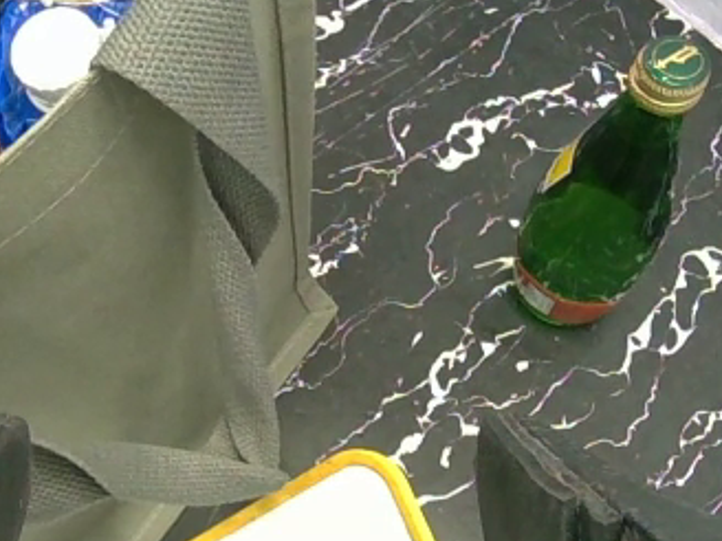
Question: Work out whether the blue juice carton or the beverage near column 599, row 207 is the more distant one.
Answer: The beverage.

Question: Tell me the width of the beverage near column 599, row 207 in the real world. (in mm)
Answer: 55 mm.

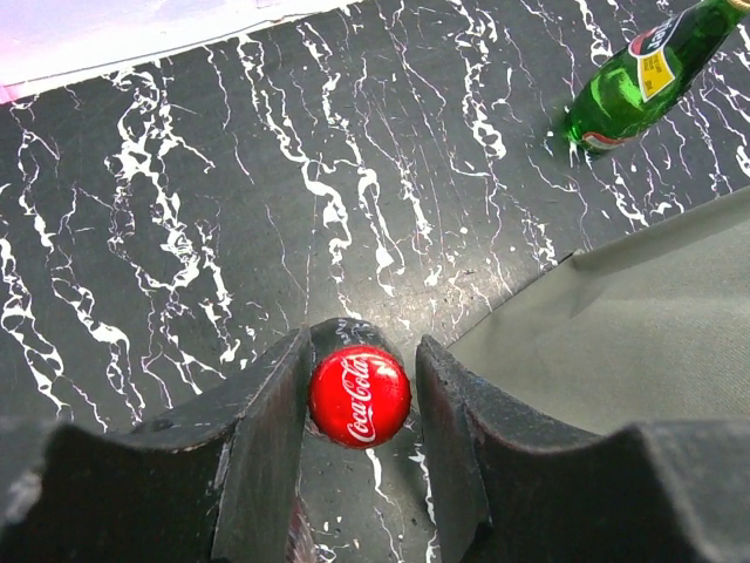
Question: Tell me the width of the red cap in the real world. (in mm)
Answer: 27 mm.

